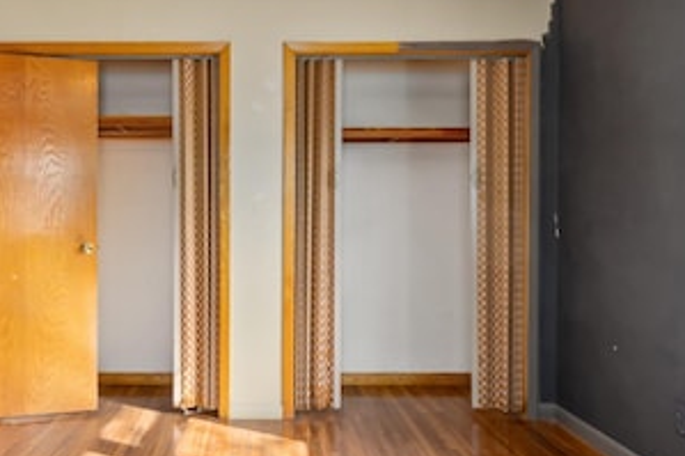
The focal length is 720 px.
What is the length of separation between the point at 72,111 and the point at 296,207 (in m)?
1.45

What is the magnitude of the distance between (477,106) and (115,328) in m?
2.79

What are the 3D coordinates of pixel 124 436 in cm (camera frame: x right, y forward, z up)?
(-116, 367, -111)

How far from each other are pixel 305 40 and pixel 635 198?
194 centimetres

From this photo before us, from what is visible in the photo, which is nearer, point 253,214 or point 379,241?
point 253,214

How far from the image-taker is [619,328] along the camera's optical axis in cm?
360

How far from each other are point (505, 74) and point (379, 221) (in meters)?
1.22

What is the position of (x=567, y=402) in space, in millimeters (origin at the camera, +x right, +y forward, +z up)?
(1232, 4190, -979)

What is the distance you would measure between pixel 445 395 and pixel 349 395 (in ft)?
2.06

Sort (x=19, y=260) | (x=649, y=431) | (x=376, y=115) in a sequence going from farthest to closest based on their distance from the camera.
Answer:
(x=376, y=115) → (x=19, y=260) → (x=649, y=431)

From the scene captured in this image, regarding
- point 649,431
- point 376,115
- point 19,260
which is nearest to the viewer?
point 649,431

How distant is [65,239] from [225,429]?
56.5 inches

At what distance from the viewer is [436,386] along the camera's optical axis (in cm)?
494

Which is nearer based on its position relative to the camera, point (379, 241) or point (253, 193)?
point (253, 193)

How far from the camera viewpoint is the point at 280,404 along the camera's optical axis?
163 inches

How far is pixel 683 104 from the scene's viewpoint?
307 cm

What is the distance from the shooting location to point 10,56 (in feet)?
12.8

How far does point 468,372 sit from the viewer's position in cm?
495

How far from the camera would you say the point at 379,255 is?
4.89 metres

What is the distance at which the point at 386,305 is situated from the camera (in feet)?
16.1

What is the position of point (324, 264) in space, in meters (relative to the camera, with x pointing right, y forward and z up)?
(-0.13, 4.43, -0.23)

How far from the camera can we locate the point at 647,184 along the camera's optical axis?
335 cm
